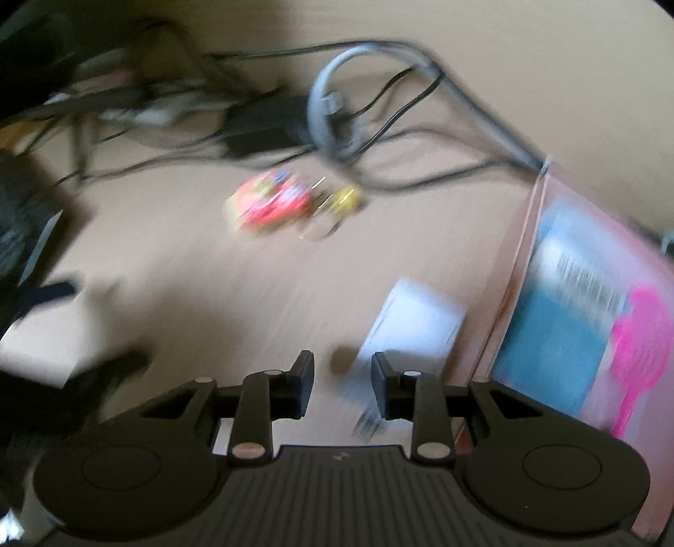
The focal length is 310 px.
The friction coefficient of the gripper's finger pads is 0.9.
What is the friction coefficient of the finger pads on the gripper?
The friction coefficient of the finger pads is 0.9.
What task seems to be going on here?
The gripper may be about to pick up a small item from the table, perhaps to put it in the box.
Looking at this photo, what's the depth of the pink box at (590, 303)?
13.7 centimetres
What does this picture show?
A black two-fingered gripper is held over a pale tabletop with a few small items, some cables and an open pink box on it.
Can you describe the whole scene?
A black gripper with two fingers reaches over a light-coloured table. A small white rectangular item and a colourful trinket with a metal ring lie on the table, and an open pinkish box on the right holds a blue and white package and a bright pink item. Black and grey cables run along the back, with dark blurry objects on the left.
